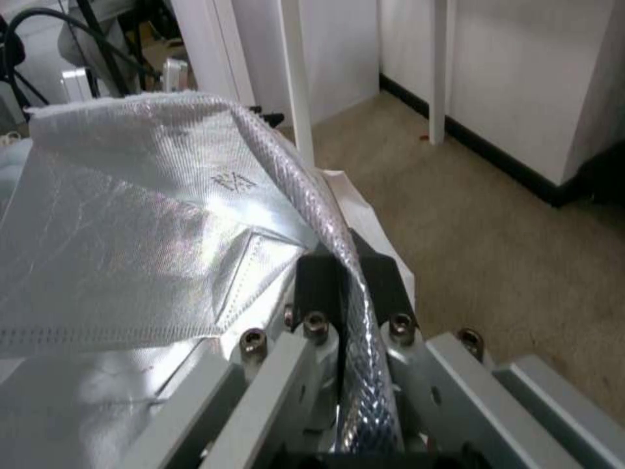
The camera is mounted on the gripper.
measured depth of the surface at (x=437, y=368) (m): 0.08
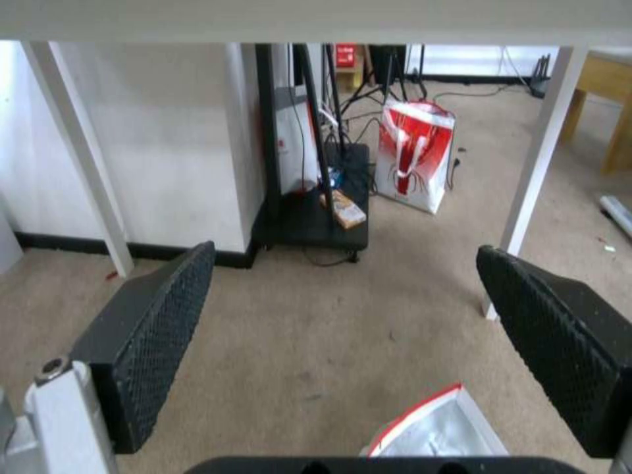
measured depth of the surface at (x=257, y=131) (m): 1.12
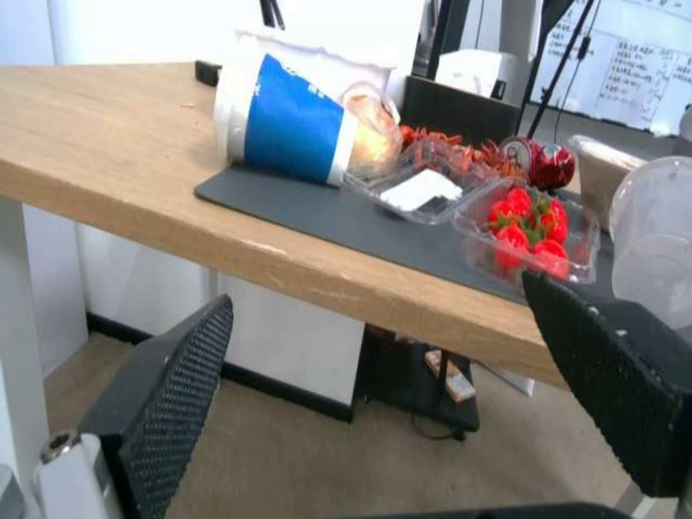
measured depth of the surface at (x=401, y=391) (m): 1.14
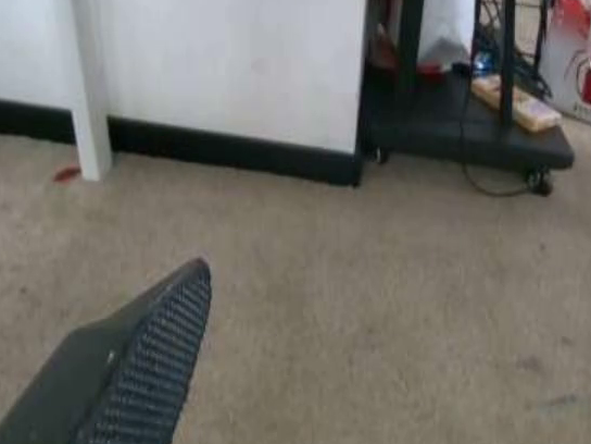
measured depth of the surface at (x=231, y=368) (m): 0.63
